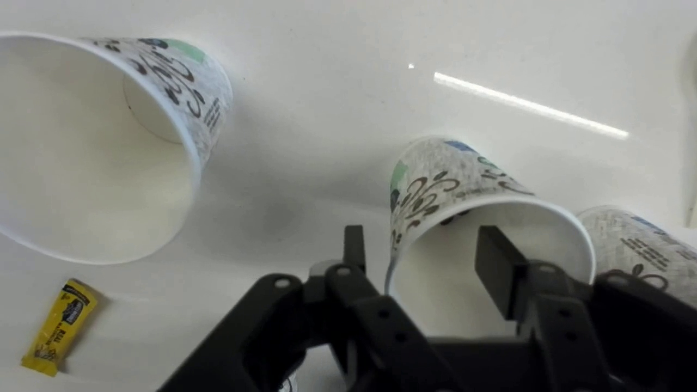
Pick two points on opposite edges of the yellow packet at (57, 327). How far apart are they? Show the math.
Real span ≈ 2.5 cm
Edges: (45, 321), (74, 337)
Span in the image = sqrt((74 - 45)^2 + (337 - 321)^2) = 33 px
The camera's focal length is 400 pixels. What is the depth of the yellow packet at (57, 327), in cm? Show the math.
Depth = focal length * real span / span in the image = 400 * 2.5 / 33 = 30.3 cm
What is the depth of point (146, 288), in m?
0.313
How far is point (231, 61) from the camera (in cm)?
23.4
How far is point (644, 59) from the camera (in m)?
0.237
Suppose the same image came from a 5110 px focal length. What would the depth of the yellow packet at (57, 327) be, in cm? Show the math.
Depth = focal length * real span / span in the image = 5110 * 2.5 / 33 = 387.1 cm
